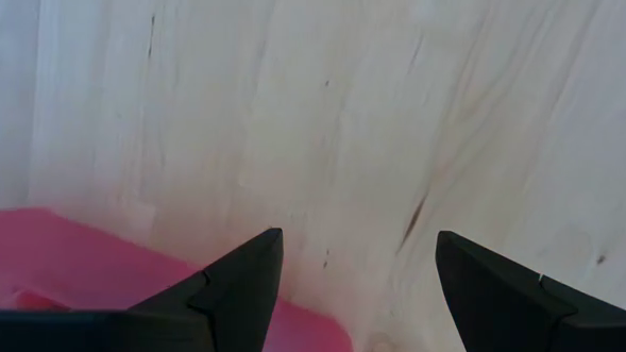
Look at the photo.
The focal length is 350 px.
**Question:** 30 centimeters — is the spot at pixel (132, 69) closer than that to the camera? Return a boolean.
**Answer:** true

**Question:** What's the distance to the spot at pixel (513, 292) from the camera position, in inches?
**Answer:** 2.6 inches

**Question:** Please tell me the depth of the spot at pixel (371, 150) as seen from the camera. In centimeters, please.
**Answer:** 17.4 centimeters

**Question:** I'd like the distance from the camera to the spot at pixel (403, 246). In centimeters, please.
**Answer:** 17.7 centimeters

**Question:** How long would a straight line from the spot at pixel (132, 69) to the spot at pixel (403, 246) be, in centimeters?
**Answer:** 18.0 centimeters

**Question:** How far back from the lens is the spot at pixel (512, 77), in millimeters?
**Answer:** 154 millimeters

